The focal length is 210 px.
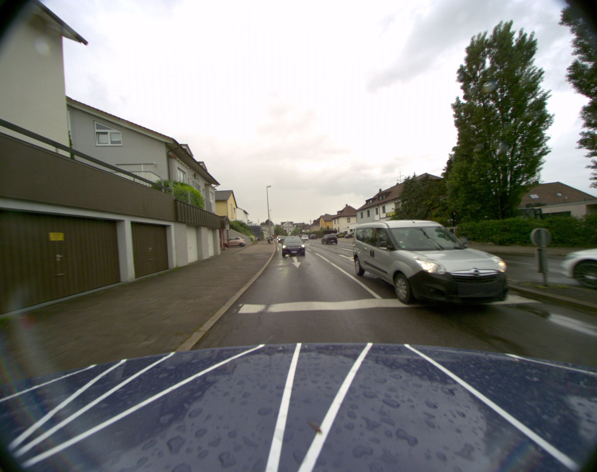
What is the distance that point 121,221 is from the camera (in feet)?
23.6

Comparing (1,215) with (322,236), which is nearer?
(1,215)

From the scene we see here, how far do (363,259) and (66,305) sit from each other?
26.5 ft

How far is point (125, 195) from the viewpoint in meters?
7.30

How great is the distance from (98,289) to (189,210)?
660 centimetres

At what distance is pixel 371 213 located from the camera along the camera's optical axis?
150ft

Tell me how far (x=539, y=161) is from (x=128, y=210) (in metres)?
22.5

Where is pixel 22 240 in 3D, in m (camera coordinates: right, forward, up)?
(-6.15, 4.65, -0.04)

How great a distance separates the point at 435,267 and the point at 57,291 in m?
8.76

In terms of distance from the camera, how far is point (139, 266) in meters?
8.27

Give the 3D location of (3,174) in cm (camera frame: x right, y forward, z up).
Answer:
(-587, 415, 126)

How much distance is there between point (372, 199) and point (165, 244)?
44248 millimetres

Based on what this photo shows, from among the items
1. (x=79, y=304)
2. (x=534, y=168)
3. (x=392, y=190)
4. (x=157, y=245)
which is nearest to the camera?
(x=79, y=304)

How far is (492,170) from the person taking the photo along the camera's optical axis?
1400 centimetres

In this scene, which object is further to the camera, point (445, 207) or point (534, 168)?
point (445, 207)

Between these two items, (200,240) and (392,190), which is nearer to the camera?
(200,240)

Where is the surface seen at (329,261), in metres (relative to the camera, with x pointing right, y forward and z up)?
(1.80, 12.73, -1.40)

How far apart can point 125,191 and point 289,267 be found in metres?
7.22

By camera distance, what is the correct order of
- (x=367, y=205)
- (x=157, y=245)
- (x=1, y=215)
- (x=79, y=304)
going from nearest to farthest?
(x=1, y=215)
(x=79, y=304)
(x=157, y=245)
(x=367, y=205)

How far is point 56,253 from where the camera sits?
5.30 meters

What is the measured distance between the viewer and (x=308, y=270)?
979 cm

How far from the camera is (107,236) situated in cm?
689

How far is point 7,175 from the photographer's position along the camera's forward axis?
420 cm
